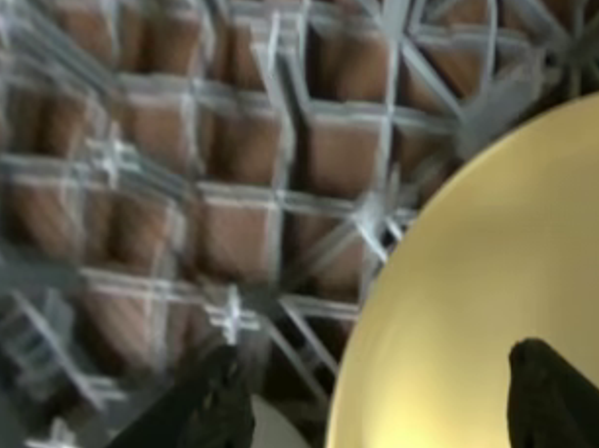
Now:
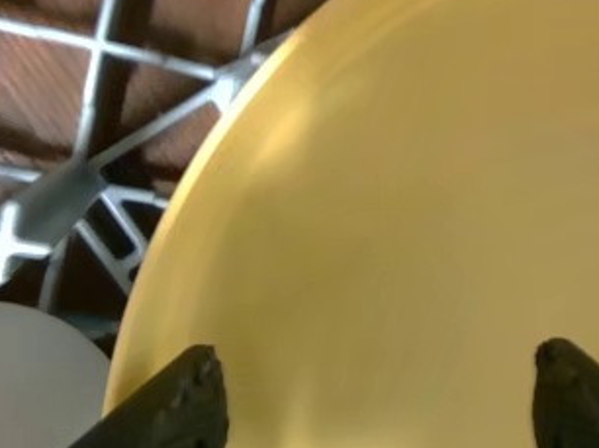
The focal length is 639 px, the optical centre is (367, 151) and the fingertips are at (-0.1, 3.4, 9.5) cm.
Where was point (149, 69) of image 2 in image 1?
[316, 219]
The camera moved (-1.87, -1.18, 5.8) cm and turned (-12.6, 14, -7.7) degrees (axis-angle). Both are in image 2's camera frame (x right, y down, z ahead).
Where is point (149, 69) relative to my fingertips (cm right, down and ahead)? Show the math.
Same point in image 1: (316, 219)
Lens distortion: small, but there's too little parallax to triangulate reliably
Depth by eye ≈ 18.3 cm
Right of the camera = (x - centre x) × depth / focal length = (149 - 367) × 18.3 / 639 = -6.2 cm
Down from the camera = (y - centre y) × depth / focal length = (69 - 151) × 18.3 / 639 = -2.3 cm
Offset = (right, down, depth) - fingertips = (-6.2, -2.3, 18.3) - (-0.1, 3.4, 9.5) = (-6.1, -5.7, 8.8) cm
Would the fingertips close on that exact spot? no
